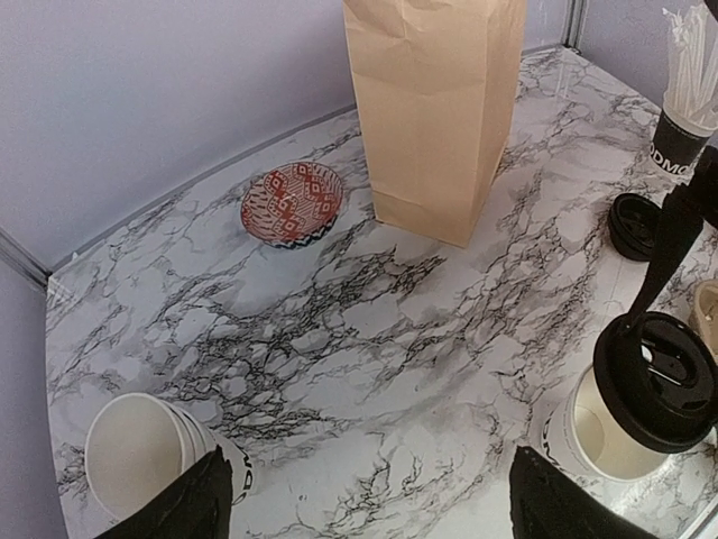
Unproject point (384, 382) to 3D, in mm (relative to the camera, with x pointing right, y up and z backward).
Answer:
(17, -97, -342)

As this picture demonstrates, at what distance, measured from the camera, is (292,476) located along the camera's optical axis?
0.305 m

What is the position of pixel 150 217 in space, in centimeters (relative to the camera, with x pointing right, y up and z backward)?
(-33.1, 9.2, -51.4)

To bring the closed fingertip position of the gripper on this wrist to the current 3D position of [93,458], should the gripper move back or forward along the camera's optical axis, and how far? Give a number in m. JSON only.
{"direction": "forward", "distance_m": 0.098}

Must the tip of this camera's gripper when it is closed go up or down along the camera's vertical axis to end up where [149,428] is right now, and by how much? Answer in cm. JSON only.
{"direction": "down", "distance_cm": 5.0}

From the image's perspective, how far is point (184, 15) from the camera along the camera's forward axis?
372 millimetres

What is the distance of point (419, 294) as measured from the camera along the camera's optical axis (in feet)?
1.261

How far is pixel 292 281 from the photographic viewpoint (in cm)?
41.4

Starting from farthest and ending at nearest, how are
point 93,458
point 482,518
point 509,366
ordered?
point 509,366 → point 482,518 → point 93,458

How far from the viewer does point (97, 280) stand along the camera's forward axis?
1.528ft

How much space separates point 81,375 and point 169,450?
0.296 m

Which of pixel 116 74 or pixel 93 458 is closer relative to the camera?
pixel 93 458

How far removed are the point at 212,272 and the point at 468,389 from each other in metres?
0.321

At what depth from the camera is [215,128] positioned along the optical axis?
52.3 centimetres

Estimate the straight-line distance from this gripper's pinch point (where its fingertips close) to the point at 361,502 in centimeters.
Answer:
23.9

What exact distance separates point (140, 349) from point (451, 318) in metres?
0.359

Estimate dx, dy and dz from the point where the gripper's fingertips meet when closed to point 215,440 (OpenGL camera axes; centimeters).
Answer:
(-11.4, -6.9, -15.8)

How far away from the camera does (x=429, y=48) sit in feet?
0.728

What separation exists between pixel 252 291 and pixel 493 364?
0.267 m

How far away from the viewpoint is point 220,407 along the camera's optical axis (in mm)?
348

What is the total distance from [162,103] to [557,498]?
0.586 meters

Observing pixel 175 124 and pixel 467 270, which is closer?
pixel 467 270

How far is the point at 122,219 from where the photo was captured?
1.793 ft

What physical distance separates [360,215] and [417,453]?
275 mm

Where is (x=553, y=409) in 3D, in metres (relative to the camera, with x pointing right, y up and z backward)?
(0.171, -0.120, -0.302)

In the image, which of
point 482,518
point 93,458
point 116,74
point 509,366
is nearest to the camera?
point 93,458

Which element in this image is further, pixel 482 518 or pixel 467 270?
pixel 467 270
